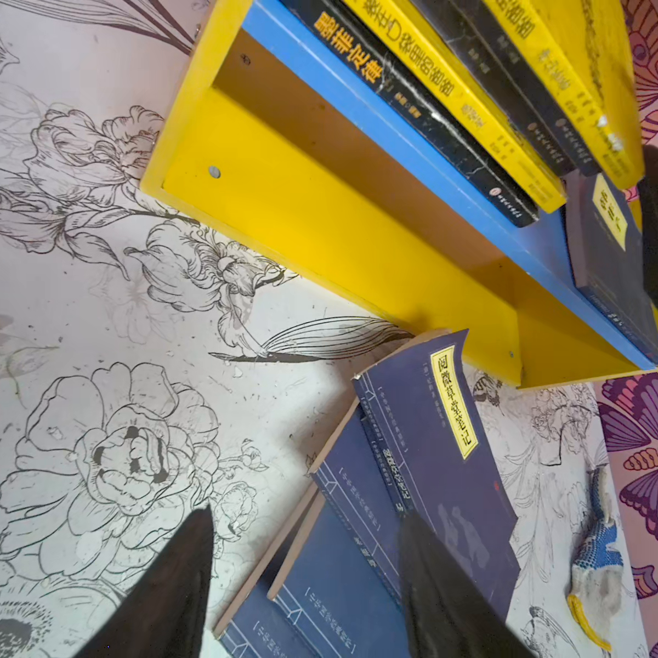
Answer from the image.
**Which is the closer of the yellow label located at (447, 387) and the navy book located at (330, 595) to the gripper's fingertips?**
the navy book

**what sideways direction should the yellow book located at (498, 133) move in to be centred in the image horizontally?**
left

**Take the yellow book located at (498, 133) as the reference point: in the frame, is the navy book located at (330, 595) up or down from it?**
down

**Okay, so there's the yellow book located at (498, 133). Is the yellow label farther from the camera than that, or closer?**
farther

